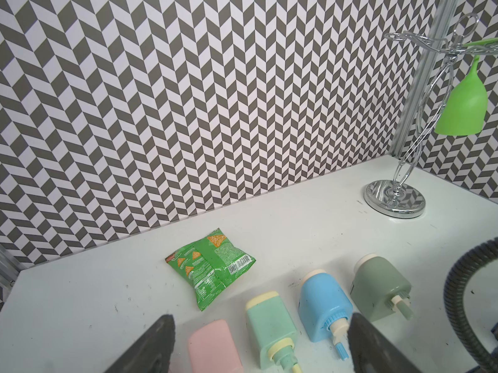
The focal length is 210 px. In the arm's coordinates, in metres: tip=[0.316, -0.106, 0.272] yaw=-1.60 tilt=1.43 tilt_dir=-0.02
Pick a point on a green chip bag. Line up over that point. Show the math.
Green chip bag: pixel (209, 269)
Where the gripper would land: below the picture
Gap right in the picture ≈ -0.087 m
Gap up in the picture ≈ 0.199 m
Picture right, in the arm's axes = (cos(yaw), sin(yaw)) = (cos(-1.60), sin(-1.60)) = (-0.029, -1.000)
Picture up, in the arm's axes = (-sin(yaw), cos(yaw)) = (1.000, -0.029)
Move = gap right · picture right + gap up · picture up = -0.087 · (-0.029, -1.000) + 0.199 · (1.000, -0.029) = (0.202, 0.081) m
New position = tip + move = (0.316, -0.106) + (0.202, 0.081) = (0.518, -0.025) m
Length of the move = √(0.202² + 0.081²) = 0.218 m
Lined up before moving (within 0.02 m)? 0.218 ≥ 0.02, so no
